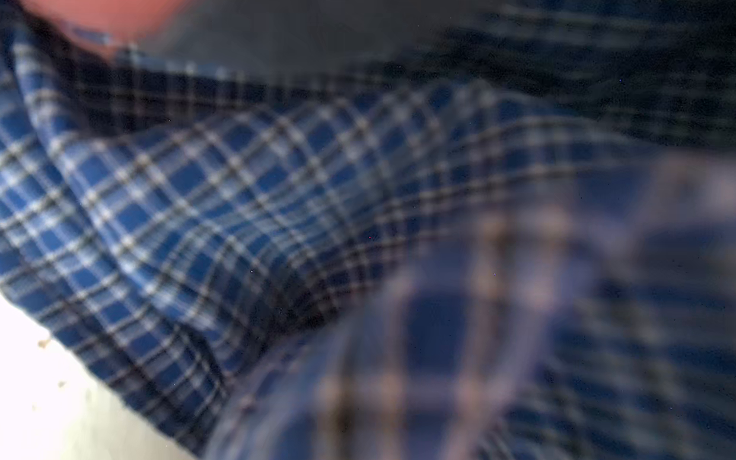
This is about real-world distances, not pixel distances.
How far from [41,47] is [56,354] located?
2.23 inches

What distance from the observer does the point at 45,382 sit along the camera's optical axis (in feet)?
0.24

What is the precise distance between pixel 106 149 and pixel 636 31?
7.9cm

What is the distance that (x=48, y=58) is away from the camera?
5.2 centimetres

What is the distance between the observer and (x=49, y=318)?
0.203 feet

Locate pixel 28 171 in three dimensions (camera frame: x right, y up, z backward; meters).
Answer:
(-0.053, 0.009, -0.053)

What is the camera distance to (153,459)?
0.09 meters

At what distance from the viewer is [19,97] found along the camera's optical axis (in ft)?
0.17

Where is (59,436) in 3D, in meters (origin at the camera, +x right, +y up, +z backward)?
(-0.068, -0.043, -0.075)

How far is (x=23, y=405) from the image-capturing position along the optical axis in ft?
0.23

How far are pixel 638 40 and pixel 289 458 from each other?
0.07 meters

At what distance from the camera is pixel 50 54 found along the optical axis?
53 millimetres

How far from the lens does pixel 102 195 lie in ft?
0.17

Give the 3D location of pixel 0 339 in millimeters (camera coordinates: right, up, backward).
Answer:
(-74, -21, -67)

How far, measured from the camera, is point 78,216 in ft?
0.19
